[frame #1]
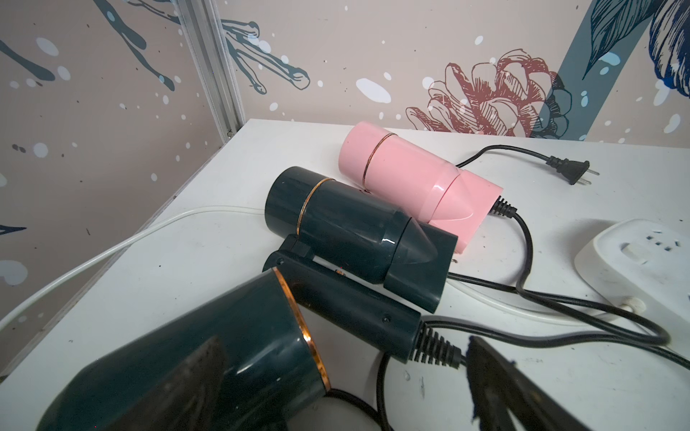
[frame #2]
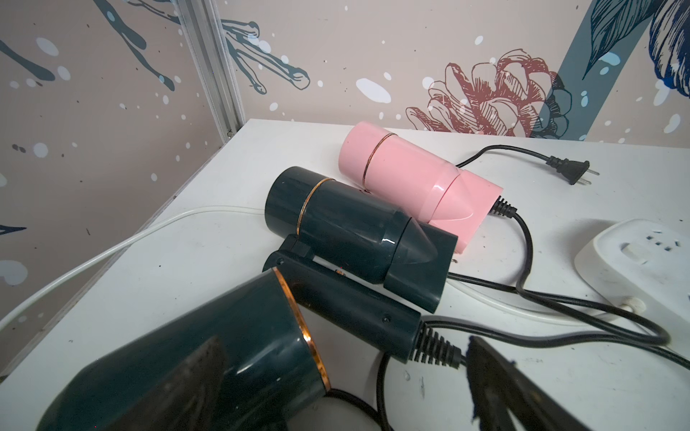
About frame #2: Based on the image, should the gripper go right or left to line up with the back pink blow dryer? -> right
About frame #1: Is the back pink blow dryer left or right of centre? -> right
